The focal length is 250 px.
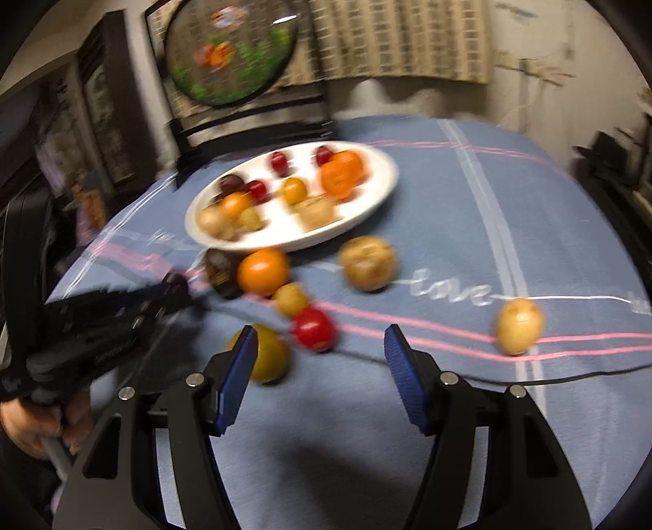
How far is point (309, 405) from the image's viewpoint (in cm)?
13.9

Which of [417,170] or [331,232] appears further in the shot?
[417,170]

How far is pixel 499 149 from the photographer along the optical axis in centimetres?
30.8

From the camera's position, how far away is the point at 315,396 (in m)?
0.143

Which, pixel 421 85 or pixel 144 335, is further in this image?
pixel 421 85

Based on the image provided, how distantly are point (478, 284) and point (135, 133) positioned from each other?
5.681 ft

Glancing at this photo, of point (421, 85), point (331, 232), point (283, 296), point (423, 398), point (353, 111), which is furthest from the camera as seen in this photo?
point (353, 111)

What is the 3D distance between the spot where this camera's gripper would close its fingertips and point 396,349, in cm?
4.2

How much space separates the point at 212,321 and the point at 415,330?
0.164 m

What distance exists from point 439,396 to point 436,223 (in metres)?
0.196

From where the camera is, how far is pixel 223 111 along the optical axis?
1.030m

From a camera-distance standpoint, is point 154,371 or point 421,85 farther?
point 421,85

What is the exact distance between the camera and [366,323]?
17.4 centimetres

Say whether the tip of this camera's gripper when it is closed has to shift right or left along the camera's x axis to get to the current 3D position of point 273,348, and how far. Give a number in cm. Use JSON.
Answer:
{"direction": "left", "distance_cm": 3.1}

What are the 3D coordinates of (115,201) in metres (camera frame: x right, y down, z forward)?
(-1.634, -0.510, 1.418)

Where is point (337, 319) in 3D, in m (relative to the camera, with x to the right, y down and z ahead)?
(0.011, 0.039, 0.182)

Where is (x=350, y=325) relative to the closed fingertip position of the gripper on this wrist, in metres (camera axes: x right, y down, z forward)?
(0.019, 0.006, 0.046)

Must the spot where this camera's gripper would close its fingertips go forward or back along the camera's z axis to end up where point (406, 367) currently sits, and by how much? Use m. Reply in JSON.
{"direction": "back", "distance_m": 0.043}

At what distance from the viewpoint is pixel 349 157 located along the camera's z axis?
27.9 centimetres

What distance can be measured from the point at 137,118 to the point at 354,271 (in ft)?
5.460

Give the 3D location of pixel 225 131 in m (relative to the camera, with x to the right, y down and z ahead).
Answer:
(-0.515, -0.713, 1.120)

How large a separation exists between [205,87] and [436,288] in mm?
522

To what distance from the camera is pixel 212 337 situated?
0.611 ft

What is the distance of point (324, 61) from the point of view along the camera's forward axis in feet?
2.258

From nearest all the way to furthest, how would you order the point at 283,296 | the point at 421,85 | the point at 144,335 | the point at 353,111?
the point at 144,335
the point at 283,296
the point at 421,85
the point at 353,111

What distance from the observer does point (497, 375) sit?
12.3 cm

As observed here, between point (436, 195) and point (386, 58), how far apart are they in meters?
0.768
